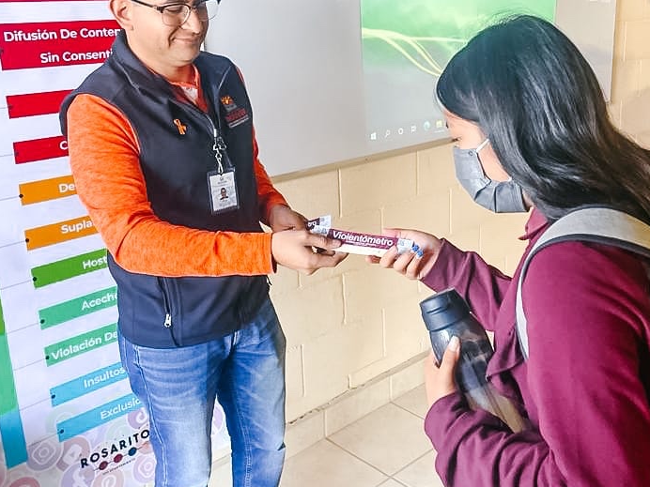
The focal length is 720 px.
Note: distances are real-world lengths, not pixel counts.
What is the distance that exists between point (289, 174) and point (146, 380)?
808 mm

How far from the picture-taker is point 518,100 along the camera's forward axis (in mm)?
922

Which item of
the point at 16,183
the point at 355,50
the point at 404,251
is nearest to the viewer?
the point at 404,251

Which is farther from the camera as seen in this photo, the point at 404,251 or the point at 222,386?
the point at 222,386

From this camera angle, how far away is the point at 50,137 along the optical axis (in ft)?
5.38

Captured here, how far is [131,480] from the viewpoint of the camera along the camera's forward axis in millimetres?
1985

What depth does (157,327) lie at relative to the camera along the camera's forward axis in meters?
1.48

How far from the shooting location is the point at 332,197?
2267 mm

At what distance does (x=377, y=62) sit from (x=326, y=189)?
0.44 metres

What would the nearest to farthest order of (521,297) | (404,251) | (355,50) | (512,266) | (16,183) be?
(521,297) → (404,251) → (16,183) → (355,50) → (512,266)

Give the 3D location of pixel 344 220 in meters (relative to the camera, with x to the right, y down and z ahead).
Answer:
(0.06, -0.08, 2.33)

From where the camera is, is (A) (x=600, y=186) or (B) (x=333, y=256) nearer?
(A) (x=600, y=186)

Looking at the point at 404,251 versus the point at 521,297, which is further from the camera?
the point at 404,251

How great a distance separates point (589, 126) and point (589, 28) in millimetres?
2321

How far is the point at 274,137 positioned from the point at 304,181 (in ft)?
0.63

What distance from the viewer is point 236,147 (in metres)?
1.51

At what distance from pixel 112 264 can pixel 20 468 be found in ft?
1.91

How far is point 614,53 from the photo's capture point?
3.17 meters

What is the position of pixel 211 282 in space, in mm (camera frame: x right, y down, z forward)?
(-232, 80, 1498)

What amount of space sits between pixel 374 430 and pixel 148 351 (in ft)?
4.09

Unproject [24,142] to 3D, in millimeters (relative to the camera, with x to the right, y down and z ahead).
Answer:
(-655, -223, 1603)

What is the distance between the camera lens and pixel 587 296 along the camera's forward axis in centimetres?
77

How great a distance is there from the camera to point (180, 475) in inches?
63.4
